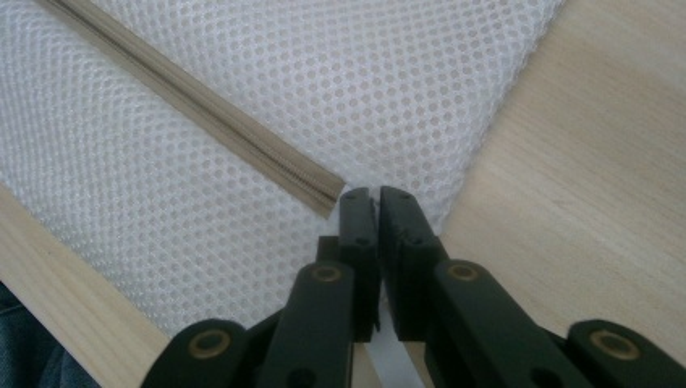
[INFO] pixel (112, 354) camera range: 4.9 in
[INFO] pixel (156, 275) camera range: 4.8 in
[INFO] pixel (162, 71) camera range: 5.3 in
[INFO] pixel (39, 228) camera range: 5.4 in
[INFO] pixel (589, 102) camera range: 4.3 in
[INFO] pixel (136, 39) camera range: 5.4 in
